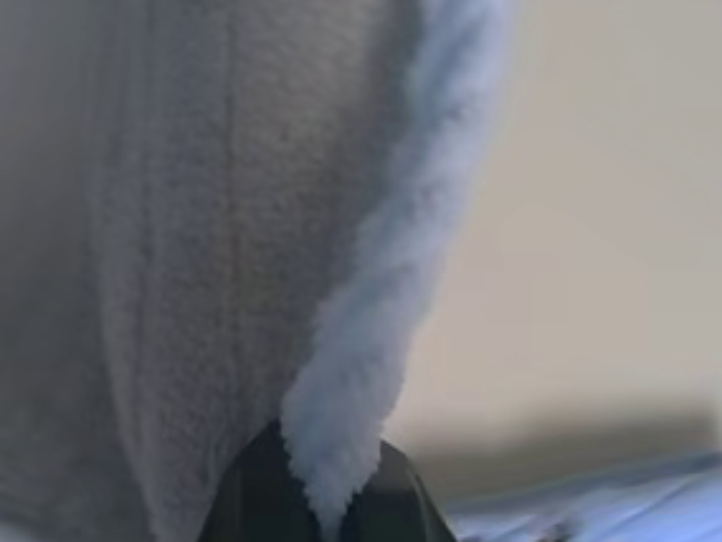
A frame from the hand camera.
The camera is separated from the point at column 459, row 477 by 29.8 centimetres.
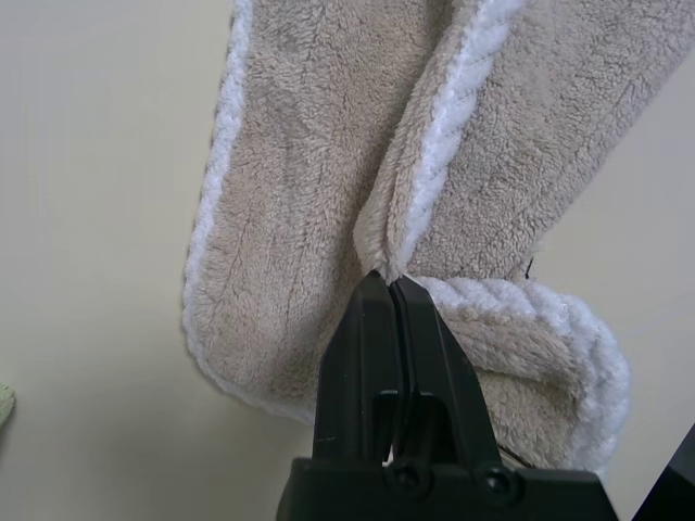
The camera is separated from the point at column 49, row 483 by 16.1 centimetres.
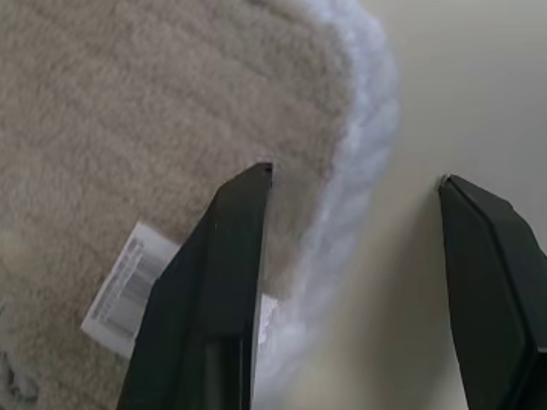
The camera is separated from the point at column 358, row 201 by 13.7 centimetres.
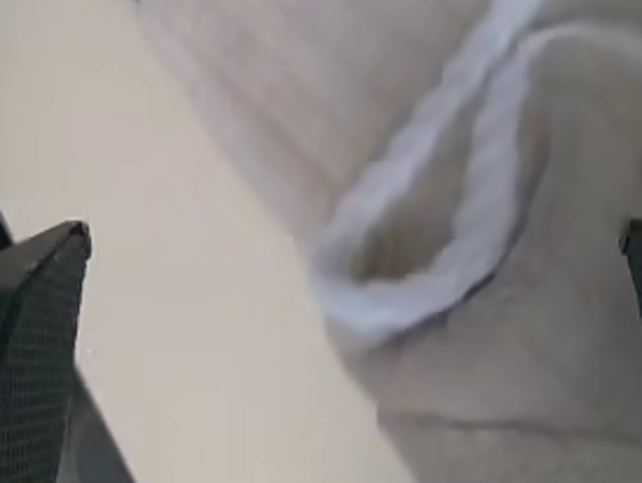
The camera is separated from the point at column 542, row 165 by 20.5 centimetres.
